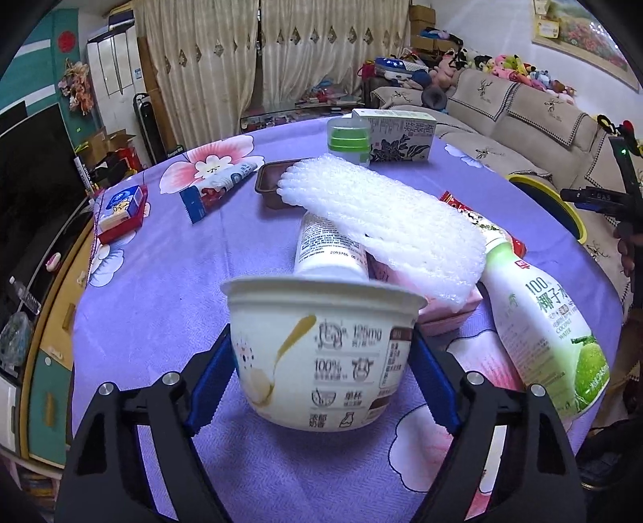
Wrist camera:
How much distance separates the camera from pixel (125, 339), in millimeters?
148 millimeters.
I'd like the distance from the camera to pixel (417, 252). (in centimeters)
12.1 centimeters.
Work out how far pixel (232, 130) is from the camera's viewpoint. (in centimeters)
230.6 centimeters.
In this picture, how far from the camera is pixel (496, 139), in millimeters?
1274 millimeters.
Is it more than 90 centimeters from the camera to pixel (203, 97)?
Yes.
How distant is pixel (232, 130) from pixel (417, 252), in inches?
111.1 inches.
